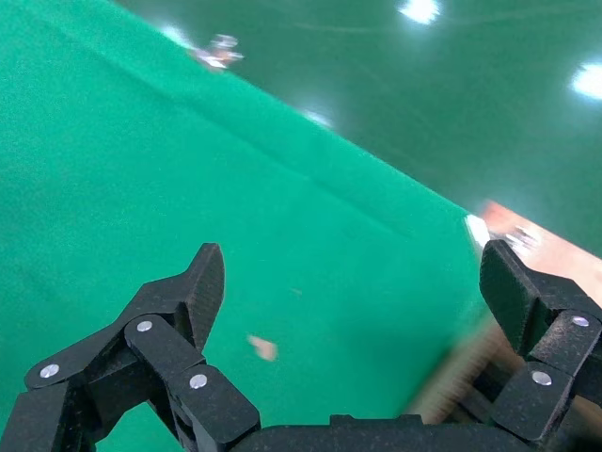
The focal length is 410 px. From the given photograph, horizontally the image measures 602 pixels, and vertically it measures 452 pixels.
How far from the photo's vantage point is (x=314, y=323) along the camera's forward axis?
19.71 inches

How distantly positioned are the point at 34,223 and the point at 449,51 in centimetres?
66.4

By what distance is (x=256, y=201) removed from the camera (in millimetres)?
575

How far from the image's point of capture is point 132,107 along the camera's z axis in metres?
0.681

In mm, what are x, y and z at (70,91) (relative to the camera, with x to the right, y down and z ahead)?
(-391, -228, 721)

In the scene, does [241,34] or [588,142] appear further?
[241,34]

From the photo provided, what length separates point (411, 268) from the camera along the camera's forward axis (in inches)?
19.62

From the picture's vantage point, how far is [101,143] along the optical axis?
0.666 meters

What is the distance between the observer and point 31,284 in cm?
59.4

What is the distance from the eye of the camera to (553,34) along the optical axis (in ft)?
1.843

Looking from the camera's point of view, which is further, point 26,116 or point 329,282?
point 26,116

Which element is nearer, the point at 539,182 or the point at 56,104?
the point at 539,182

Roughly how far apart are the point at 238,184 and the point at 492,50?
0.413 meters

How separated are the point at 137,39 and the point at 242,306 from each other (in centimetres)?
52.5

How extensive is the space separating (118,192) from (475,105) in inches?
20.85

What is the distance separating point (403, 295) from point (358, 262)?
0.069 m

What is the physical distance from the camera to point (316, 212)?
550mm

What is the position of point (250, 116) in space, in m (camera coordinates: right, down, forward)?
(-0.075, -0.165, 0.628)

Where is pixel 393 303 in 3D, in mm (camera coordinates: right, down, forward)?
(113, 94, 489)

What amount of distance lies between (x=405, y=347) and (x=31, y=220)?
0.568 m

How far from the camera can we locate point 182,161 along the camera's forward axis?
0.623 m
